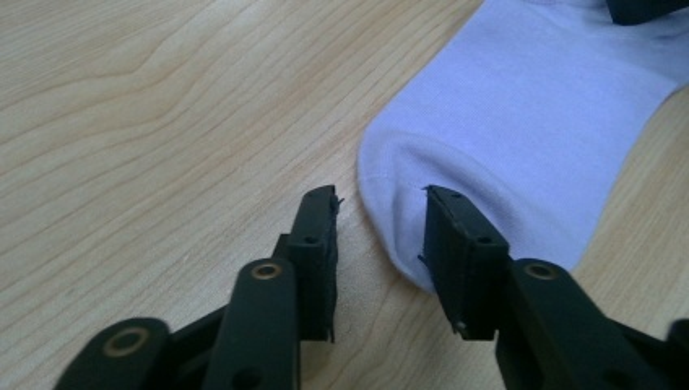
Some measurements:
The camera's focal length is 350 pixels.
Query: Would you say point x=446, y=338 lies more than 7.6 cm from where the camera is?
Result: yep
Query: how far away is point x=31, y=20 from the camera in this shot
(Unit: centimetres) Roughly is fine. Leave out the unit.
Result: 14
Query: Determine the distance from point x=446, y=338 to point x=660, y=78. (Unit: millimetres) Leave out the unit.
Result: 146
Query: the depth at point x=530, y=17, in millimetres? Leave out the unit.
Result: 155
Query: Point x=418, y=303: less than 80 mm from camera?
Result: nope
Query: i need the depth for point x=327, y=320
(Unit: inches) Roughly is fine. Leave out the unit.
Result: 3
